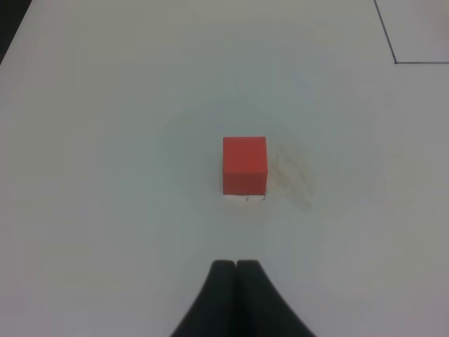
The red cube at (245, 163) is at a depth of 37.0 cm.
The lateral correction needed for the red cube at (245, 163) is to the right.
